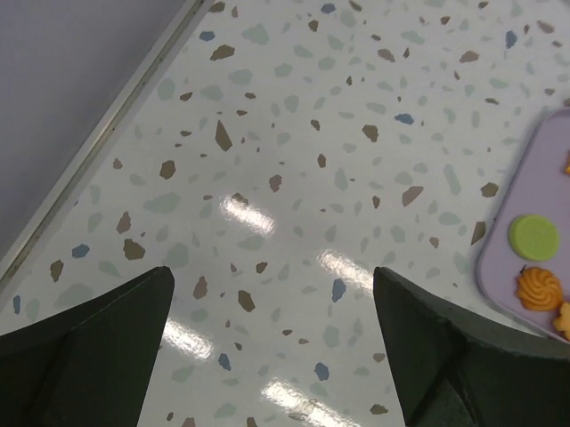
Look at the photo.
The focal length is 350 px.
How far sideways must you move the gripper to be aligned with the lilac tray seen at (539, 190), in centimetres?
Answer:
25.6 cm right
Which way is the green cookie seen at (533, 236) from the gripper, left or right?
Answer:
right
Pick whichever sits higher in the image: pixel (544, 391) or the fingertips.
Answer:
the fingertips
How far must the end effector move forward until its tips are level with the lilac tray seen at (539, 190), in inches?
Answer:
6.4 in
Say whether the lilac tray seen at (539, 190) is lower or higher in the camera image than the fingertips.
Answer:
higher
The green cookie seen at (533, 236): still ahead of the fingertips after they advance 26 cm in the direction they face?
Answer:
no
